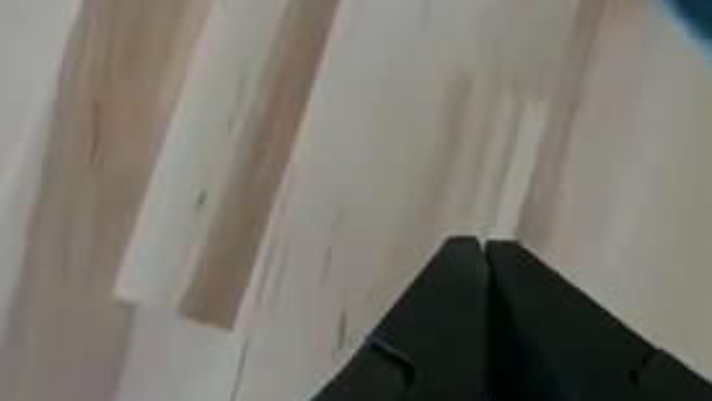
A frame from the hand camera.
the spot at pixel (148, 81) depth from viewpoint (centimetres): 30.8
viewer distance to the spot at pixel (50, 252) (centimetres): 30.4
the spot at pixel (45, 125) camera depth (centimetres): 30.6
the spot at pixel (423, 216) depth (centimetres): 31.1
